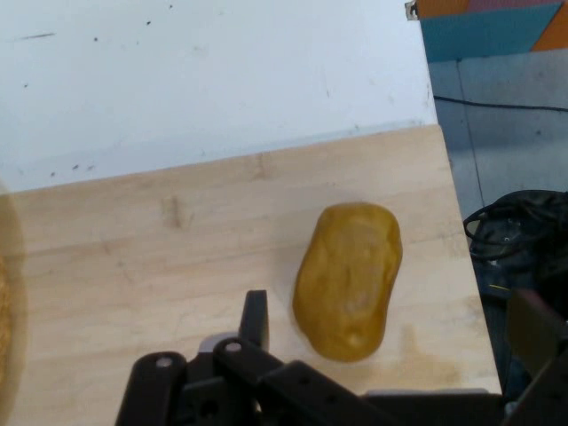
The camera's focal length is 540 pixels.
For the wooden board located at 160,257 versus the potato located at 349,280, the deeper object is the wooden board.
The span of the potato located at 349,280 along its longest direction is 3.6 inches.
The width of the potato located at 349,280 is 2.1 inches.
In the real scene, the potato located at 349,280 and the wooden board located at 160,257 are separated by 5.4 inches, point to point.
